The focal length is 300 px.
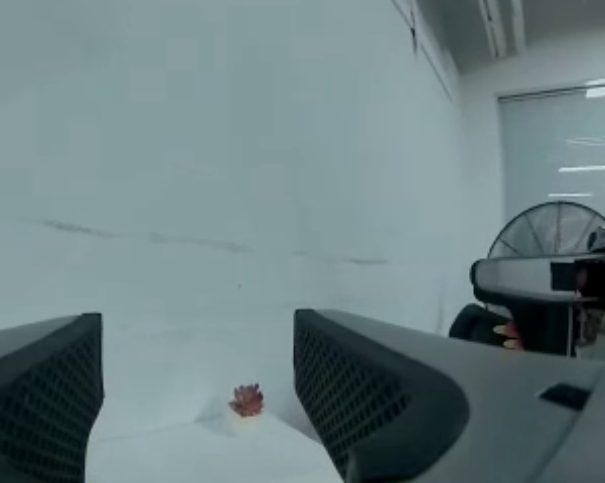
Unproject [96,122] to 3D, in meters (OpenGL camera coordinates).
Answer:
(-0.238, 0.135, -0.282)

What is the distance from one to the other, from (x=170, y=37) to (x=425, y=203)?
50.59 inches

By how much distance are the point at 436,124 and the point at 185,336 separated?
5.196ft

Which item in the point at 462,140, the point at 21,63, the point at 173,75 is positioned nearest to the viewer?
the point at 21,63

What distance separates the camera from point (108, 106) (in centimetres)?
29.0

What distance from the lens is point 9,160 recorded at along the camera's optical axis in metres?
0.21

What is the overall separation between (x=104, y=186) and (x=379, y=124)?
84.9 cm

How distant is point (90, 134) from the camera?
0.917 ft

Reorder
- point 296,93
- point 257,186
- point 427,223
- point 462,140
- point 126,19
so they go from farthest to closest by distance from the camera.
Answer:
point 462,140 > point 427,223 > point 296,93 > point 257,186 > point 126,19

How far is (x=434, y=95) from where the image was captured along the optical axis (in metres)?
1.54

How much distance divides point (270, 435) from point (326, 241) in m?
0.41

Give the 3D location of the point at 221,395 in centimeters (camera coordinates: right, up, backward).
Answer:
(-12.7, -27.7, -52.5)

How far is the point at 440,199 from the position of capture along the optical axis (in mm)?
1625

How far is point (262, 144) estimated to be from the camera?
0.52 m

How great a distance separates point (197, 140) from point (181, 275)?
0.20 m

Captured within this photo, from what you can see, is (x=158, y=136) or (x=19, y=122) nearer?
(x=19, y=122)

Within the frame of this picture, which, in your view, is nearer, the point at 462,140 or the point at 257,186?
the point at 257,186

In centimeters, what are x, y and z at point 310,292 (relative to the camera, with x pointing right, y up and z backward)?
(1.9, -11.0, -69.9)

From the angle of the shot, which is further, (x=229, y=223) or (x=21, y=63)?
(x=229, y=223)

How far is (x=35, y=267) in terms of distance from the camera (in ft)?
0.83

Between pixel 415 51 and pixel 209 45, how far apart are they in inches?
50.12

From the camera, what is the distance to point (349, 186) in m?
0.79

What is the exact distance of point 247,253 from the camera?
524 mm
